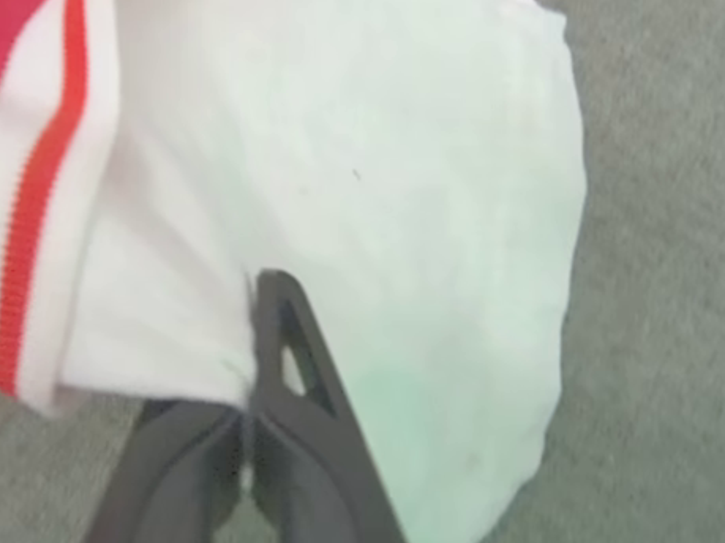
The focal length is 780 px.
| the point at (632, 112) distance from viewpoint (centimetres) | 19.4 |
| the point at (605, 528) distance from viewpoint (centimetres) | 17.0 |
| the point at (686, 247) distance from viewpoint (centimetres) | 18.7 |
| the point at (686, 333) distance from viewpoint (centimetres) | 18.2 |
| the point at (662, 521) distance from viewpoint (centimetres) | 17.1 |
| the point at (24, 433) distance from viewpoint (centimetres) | 16.7 |
